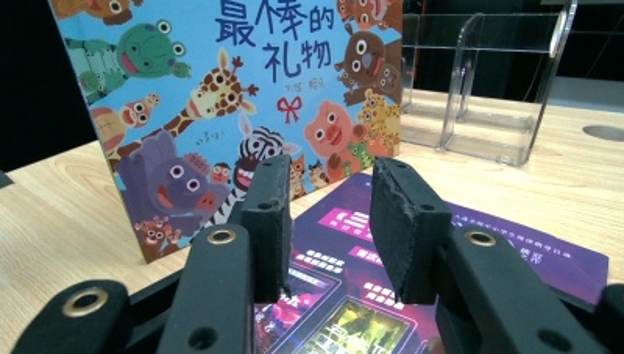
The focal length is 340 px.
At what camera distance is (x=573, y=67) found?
1562mm

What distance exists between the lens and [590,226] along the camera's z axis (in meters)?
0.254

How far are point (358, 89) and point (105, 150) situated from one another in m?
0.207

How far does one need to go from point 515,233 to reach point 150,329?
24.8cm

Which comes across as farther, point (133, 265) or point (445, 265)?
point (133, 265)

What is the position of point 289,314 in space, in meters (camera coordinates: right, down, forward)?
(-0.013, 0.077, 0.190)

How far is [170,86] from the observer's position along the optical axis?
210 mm

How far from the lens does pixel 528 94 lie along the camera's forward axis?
1704 mm

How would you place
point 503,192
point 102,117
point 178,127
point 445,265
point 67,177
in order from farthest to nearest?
1. point 67,177
2. point 503,192
3. point 178,127
4. point 102,117
5. point 445,265

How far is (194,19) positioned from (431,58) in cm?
197.2

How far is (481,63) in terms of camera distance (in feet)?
5.304

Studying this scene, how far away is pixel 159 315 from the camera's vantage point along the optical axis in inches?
2.50

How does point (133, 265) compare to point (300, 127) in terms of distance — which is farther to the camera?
point (300, 127)

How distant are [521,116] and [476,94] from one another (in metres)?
1.373

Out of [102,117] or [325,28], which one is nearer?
[102,117]

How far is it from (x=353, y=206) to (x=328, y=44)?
132 mm

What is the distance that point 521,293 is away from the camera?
0.056 meters

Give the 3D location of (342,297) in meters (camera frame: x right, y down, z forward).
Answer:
(0.018, 0.070, 0.199)

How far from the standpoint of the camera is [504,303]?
0.176ft

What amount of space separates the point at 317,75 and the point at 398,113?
0.113 metres

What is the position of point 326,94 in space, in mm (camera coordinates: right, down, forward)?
(12, -70, 286)

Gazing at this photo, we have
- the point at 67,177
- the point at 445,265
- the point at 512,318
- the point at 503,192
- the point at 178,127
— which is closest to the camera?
the point at 512,318

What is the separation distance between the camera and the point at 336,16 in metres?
0.268
